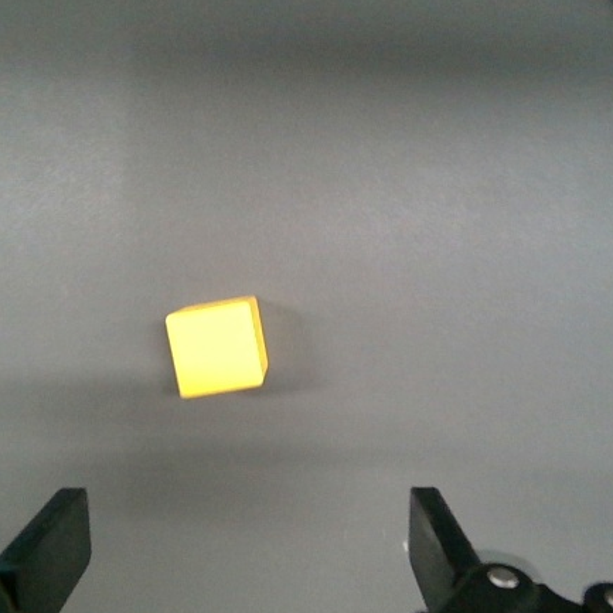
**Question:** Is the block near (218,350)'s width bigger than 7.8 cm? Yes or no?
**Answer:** No.

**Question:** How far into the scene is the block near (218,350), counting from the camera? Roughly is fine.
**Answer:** It's about 32 cm away.

